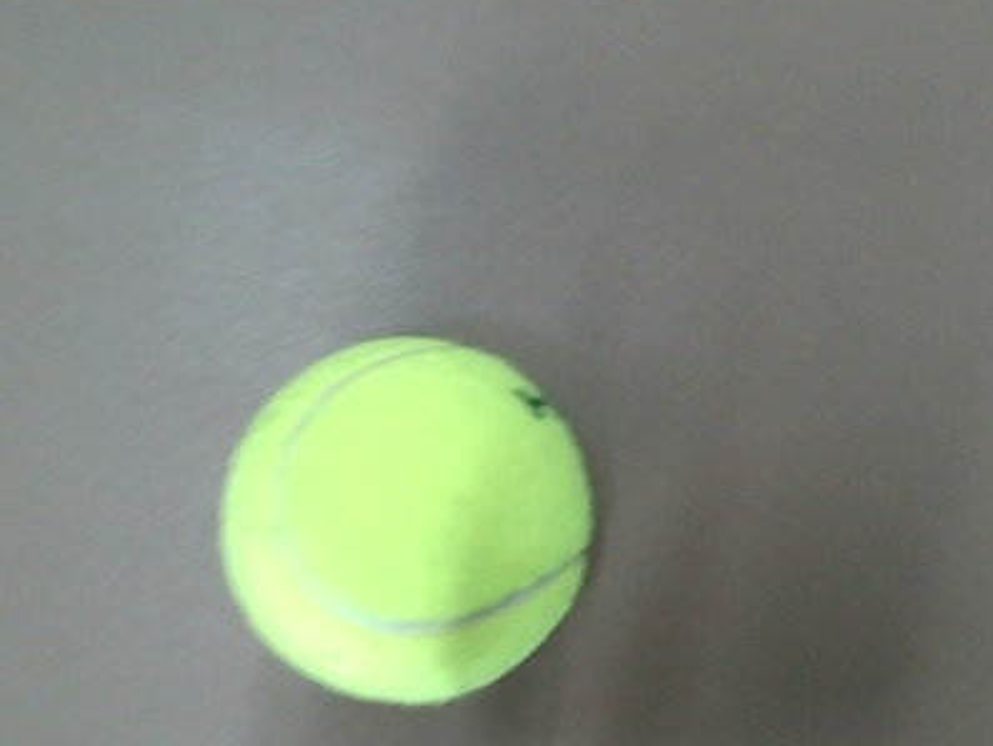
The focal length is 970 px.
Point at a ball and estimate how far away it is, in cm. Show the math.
Location: (408, 509)
Edge pixels: (221, 521), (591, 521)
Apparent size = 591 − 221 = 370 px
Actual size ≈ 6.4 cm
Depth = focal length × actual size ÷ apparent size = 970 × 6.4 ÷ 370 = 16.8 cm
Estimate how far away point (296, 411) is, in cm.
16.6
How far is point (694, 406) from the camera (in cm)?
20.9
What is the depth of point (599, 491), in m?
0.210
